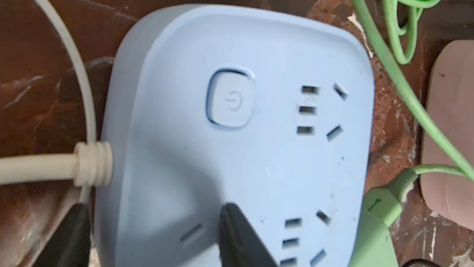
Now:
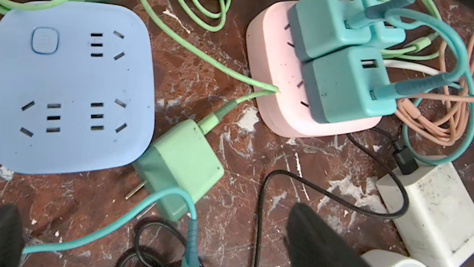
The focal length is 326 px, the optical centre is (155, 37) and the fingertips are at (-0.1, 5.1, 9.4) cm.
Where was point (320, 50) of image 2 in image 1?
out of view
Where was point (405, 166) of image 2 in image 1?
out of view
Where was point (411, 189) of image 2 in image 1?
out of view
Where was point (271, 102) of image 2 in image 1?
[461, 187]
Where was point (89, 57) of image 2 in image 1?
[294, 135]
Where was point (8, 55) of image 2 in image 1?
[167, 130]
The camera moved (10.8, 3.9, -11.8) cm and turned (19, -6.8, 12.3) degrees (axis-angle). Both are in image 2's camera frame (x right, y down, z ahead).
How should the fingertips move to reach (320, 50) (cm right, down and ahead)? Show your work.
Match in image 1: out of view, so can't triangulate
Depth by eye ≈ 22.0 cm
Right of the camera = (x - centre x) * depth / focal length = (320 - 155) * 22.0 / 326 = 11.1 cm
Down from the camera = (y - centre y) * depth / focal length = (50 - 37) * 22.0 / 326 = 0.9 cm
Offset = (right, down, depth) - fingertips = (11.1, 0.9, 22.0) - (-0.1, 5.1, 9.4) = (11.2, -4.2, 12.6) cm
If I closed now, would that point be between the fingertips? no
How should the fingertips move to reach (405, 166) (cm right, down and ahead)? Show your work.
Match in image 1: out of view, so can't triangulate
Depth by eye ≈ 25.5 cm
Right of the camera ≈ 19.7 cm
Down from the camera ≈ 9.4 cm
Offset = (right, down, depth) - fingertips = (19.7, 9.4, 25.5) - (-0.1, 5.1, 9.4) = (19.8, 4.3, 16.1) cm
If I closed now, would that point be between the fingertips? no
